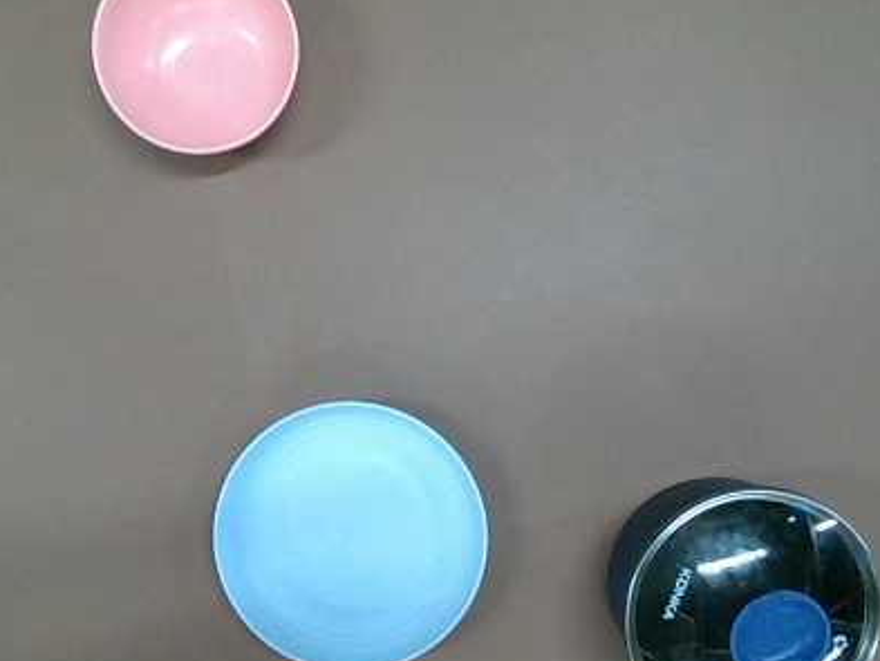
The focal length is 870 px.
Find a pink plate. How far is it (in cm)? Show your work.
Pixel: (193, 30)
Opposite edges: (92, 48), (298, 48)
Size in pixels = 298 - 92 = 206 px
Actual size ~ 14.0 cm
Depth = focal length * actual size / size in pixels = 870 * 14.0 / 206 = 59.1 cm
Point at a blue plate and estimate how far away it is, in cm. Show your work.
Pixel: (348, 534)
Opposite edges: (255, 441), (446, 633)
Size in pixels = sqrt((446 - 255)**2 + (633 - 441)**2) = 271 px
Actual size ~ 19.8 cm
Depth = focal length * actual size / size in pixels = 870 * 19.8 / 271 = 63.6 cm
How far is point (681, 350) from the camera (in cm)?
64.1
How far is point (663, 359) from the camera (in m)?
0.64
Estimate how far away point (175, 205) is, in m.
0.63
